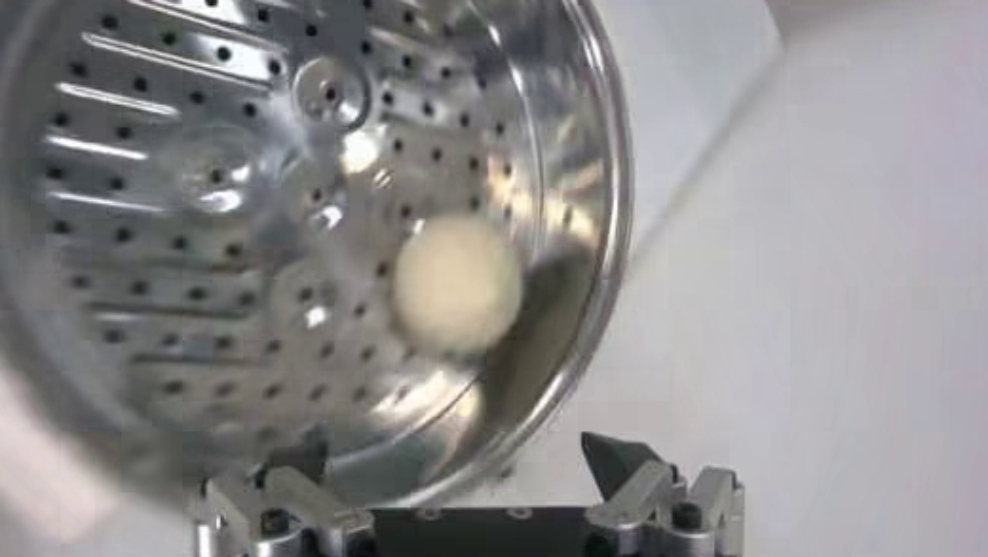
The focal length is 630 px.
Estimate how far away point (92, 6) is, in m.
0.27
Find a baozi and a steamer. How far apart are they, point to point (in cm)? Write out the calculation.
Baozi: at (458, 284), depth ≈ 32.6 cm
Steamer: at (158, 192), depth ≈ 28.9 cm
Difference across the image ≈ 14.6 cm
Depth difference = 32.6 - 28.9 = 3.7 cm
Straight-line distance = √(difference across the image² + depth difference²) = √(14.6² + 3.7²) = 15.1 cm
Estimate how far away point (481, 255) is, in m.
0.33
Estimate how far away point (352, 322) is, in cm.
34.1
